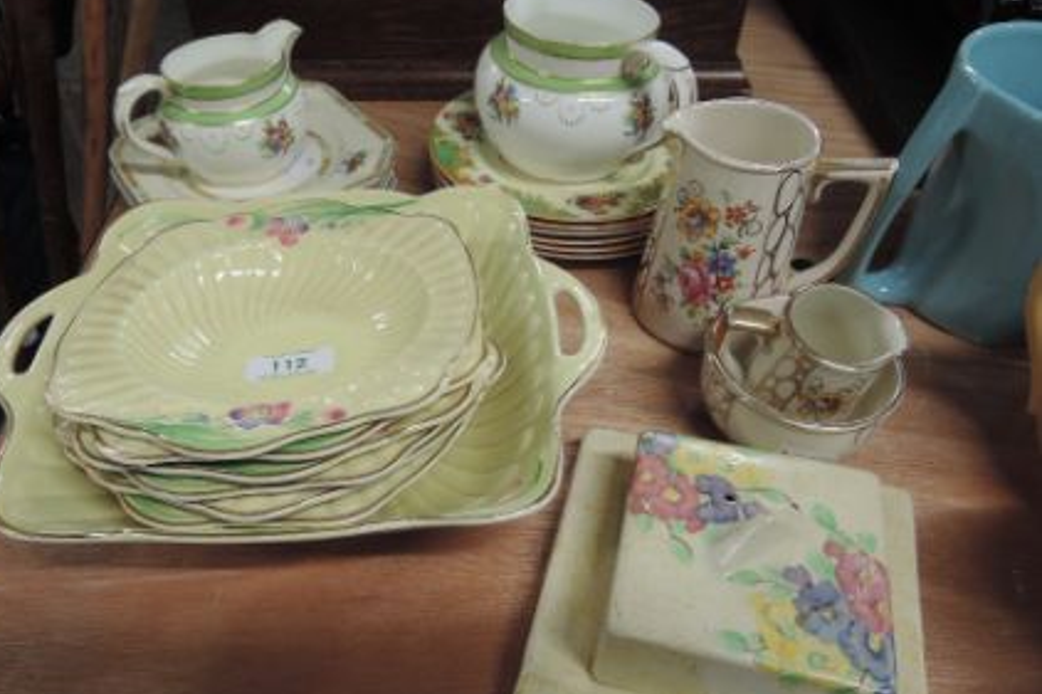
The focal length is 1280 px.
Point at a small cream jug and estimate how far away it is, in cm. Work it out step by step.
Pixel: (741, 213)
Edges: (645, 327), (816, 127)
Apparent size = √((816 - 645)² + (327 - 127)²) = 263 px
Physical size ≈ 14.5 cm
Distance = focal length · physical size / apparent size = 1280 · 14.5 / 263 = 70.6 cm
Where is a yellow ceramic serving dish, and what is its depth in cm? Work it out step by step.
Pixel: (450, 485)
Edges: (6, 435), (603, 347)
Apparent size = √((603 - 6)² + (435 - 347)²) = 603 px
Physical size ≈ 30.8 cm
Distance = focal length · physical size / apparent size = 1280 · 30.8 / 603 = 65.4 cm
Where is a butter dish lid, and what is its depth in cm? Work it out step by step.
Pixel: (759, 566)
Edges: (628, 495), (895, 643)
Apparent size = √((895 - 628)² + (643 - 495)²) = 305 px
Physical size ≈ 14.1 cm
Distance = focal length · physical size / apparent size = 1280 · 14.1 / 305 = 59.2 cm
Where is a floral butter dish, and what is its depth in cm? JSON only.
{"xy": [737, 628], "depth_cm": 57.1}
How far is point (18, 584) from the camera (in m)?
0.653
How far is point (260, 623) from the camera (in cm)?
64.2
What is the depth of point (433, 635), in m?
0.641
